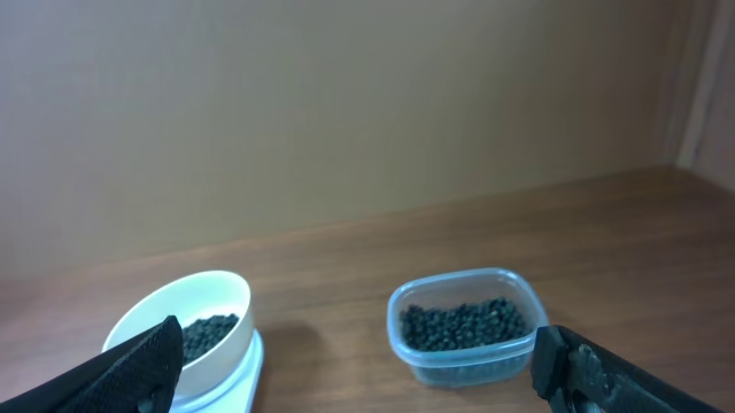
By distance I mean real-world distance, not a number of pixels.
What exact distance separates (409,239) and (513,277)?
24.7cm

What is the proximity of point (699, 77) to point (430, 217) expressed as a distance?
0.506 meters

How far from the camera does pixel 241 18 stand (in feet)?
1.873

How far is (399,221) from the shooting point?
2.316 feet

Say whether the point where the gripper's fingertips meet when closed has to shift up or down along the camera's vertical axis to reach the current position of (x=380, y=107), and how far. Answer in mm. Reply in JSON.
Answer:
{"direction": "up", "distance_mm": 204}

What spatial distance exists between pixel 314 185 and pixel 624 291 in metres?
0.511

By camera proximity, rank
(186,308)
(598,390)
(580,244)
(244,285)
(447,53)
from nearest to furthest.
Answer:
(598,390) < (244,285) < (186,308) < (580,244) < (447,53)

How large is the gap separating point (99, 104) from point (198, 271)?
1.101 ft

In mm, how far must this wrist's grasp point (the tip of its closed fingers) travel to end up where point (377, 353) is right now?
393

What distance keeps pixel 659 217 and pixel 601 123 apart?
18.9 centimetres

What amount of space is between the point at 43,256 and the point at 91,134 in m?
0.333

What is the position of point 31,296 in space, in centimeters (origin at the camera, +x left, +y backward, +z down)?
(66.7, -74.0, 18.2)

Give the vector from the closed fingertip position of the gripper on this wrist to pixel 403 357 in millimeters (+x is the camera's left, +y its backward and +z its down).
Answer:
(-40, -275, 116)

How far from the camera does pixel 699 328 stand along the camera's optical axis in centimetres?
40.3

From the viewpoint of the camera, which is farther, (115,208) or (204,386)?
(115,208)

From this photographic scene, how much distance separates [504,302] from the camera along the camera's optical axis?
0.438 metres

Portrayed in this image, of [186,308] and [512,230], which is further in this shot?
[512,230]

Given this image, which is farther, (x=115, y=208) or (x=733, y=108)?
(x=115, y=208)

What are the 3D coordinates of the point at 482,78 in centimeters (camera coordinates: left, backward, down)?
(-19.9, -61.9, -21.2)

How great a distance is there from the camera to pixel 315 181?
709 millimetres

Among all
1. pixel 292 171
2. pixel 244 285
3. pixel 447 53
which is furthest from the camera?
pixel 292 171

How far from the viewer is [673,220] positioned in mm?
559

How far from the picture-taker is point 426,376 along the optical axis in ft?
1.283

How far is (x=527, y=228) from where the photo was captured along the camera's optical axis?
2.011 feet

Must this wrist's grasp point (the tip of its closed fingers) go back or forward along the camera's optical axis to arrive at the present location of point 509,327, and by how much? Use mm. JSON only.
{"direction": "forward", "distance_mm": 318}

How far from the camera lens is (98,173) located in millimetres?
696

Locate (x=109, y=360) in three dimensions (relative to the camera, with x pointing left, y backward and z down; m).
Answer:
(0.048, -0.070, 0.029)
